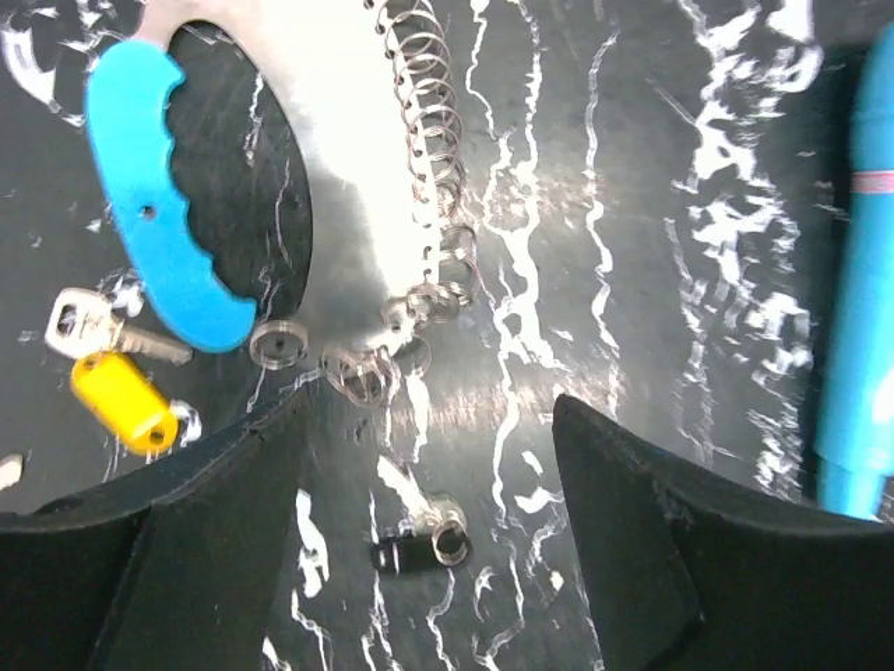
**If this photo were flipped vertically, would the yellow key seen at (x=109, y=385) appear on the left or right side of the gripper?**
left

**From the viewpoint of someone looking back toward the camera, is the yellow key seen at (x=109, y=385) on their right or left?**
right

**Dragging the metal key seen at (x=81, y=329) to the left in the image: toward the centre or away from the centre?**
away from the centre

